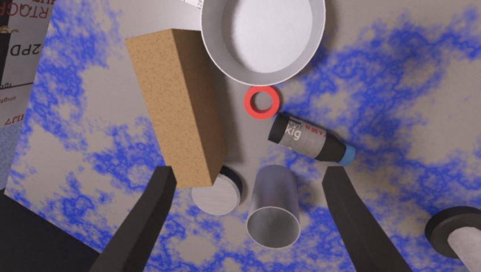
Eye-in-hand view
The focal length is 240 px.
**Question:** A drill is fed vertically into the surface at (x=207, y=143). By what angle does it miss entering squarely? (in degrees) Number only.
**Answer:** 90

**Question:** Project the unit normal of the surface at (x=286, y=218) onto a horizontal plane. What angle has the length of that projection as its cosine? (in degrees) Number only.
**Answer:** 0

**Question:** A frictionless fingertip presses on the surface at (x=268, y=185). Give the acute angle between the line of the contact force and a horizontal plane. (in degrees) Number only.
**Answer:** 0

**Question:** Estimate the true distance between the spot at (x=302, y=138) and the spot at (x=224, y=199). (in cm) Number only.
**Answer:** 16

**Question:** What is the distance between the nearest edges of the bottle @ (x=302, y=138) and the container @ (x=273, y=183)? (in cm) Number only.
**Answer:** 4

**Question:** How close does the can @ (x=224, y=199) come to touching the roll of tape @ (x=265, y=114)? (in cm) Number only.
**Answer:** 10

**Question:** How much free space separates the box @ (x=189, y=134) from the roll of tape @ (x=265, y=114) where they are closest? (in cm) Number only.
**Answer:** 4

